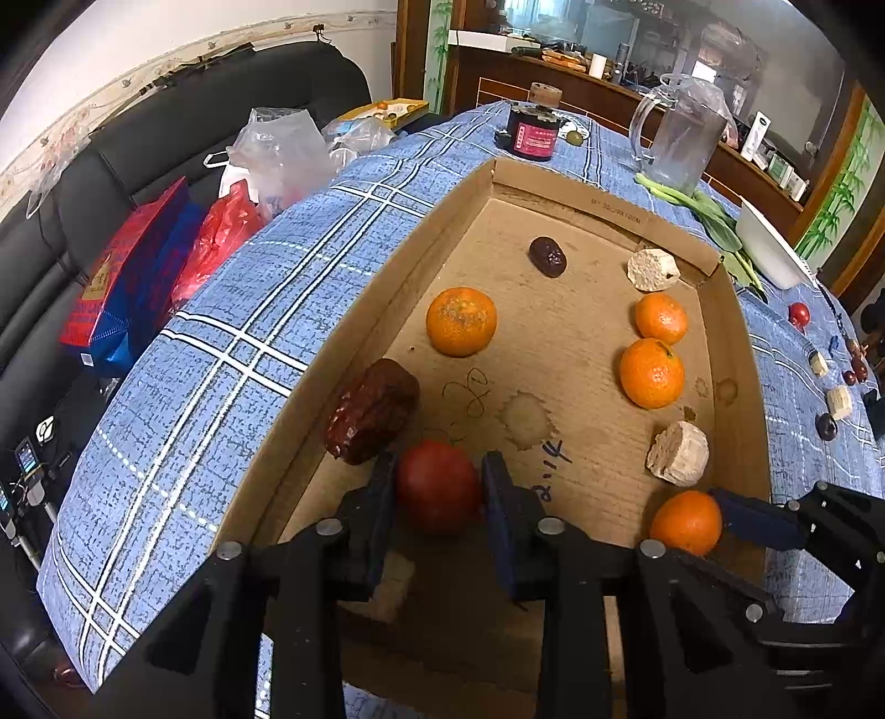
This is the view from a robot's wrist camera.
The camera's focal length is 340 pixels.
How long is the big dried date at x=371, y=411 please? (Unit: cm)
4.4 centimeters
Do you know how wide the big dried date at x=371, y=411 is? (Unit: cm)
2.7 centimeters
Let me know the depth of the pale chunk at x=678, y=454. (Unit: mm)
117 millimeters
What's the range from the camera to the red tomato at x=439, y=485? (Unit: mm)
103 millimeters
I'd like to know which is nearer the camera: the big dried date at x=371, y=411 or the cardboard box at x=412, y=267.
the big dried date
